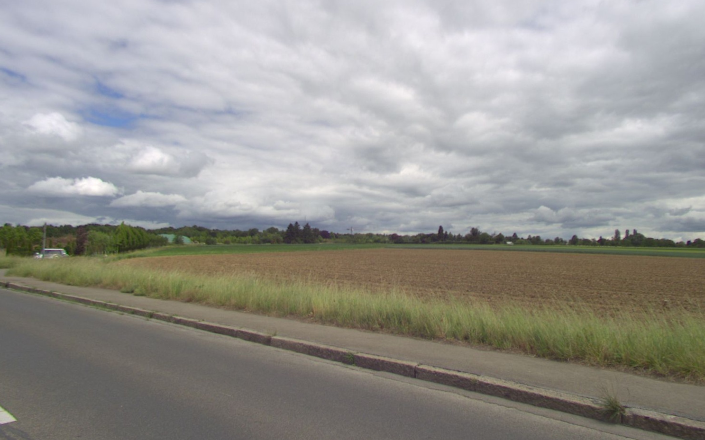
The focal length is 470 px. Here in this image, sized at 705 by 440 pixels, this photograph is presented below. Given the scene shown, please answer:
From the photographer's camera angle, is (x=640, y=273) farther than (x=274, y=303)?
Yes

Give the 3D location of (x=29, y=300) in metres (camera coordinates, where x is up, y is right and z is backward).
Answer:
(-2.33, -9.53, -14.12)

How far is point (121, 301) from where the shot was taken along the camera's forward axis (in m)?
12.9

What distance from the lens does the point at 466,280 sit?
3538 cm

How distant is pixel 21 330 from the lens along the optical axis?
8643 millimetres

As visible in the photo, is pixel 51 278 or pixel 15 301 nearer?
pixel 15 301

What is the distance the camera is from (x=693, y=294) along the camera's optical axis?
87.4 feet

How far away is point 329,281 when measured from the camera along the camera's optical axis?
3329 centimetres

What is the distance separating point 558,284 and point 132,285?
27360mm

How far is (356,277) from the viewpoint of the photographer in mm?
36706

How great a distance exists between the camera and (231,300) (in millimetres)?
11518

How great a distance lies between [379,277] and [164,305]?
84.3 ft

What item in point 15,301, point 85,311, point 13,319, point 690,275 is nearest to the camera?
point 13,319

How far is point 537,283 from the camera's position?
107 ft

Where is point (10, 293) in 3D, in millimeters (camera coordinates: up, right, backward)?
(-2477, -11764, -16487)

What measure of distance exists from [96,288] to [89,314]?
6834 mm

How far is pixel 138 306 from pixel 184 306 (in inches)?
40.8

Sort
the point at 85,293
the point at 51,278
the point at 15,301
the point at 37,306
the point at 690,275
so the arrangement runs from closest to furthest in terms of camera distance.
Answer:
the point at 37,306, the point at 15,301, the point at 85,293, the point at 51,278, the point at 690,275

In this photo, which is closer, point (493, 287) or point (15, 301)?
point (15, 301)

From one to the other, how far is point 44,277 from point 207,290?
40.7 feet

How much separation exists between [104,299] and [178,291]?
201 cm

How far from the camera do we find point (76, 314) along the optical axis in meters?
11.0

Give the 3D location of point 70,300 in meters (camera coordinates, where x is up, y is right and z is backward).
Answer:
(-2.22, -7.98, -13.54)
